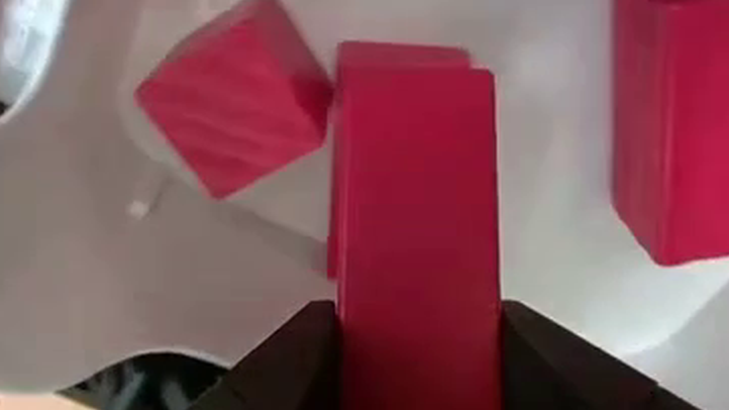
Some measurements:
I'm wondering how far the point at (184, 198) is from the point at (534, 301).
A. 108mm
B. 202mm
C. 375mm

A

How far does the point at (717, 89) sit from the point at (614, 338)?
A. 100mm
B. 61mm
C. 37mm
D. 167mm

A

Could you estimate how far the point at (184, 198) is from the camera?
A. 97mm
B. 172mm

B

Estimate how far from the lens the point at (534, 301) is.
A. 106mm
B. 383mm
C. 202mm

C

Distance, the point at (305, 287) to the point at (346, 392)?
A. 80mm
B. 46mm
C. 15mm
D. 26mm

A

Given the point at (717, 89) and the point at (346, 392), return the one farther from the camera.
A. the point at (717, 89)
B. the point at (346, 392)

A

